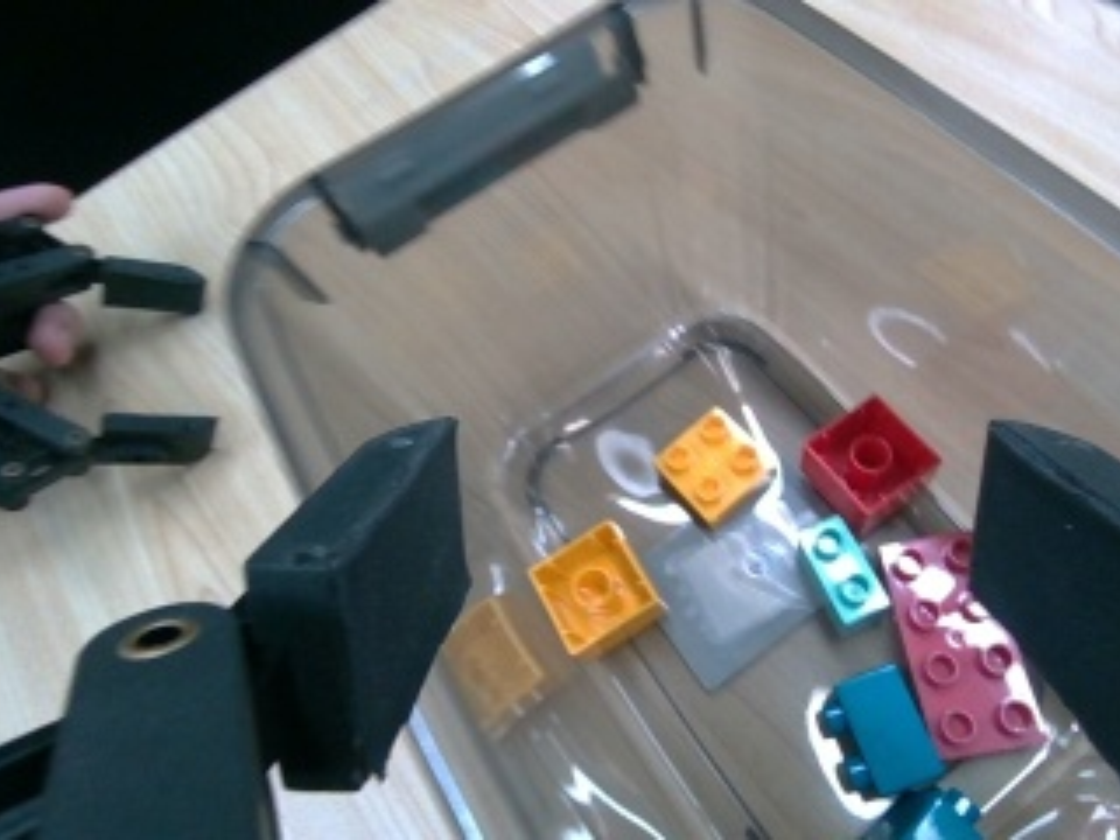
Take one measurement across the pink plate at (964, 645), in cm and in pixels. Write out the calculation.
Actual size ≈ 6.2 cm
Edges: (924, 541), (995, 754)
Size in the image = sqrt((995 - 924)^2 + (754 - 541)^2) = 225 px
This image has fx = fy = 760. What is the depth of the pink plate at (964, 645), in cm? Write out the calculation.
Depth = focal length * actual size / size in the image = 760 * 6.2 / 225 = 20.9 cm
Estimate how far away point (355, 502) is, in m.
0.076
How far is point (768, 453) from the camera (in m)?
0.277
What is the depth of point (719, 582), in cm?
25.8
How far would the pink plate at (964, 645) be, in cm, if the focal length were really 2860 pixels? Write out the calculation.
Depth = focal length * actual size / size in the image = 2860 * 6.2 / 225 = 78.8 cm
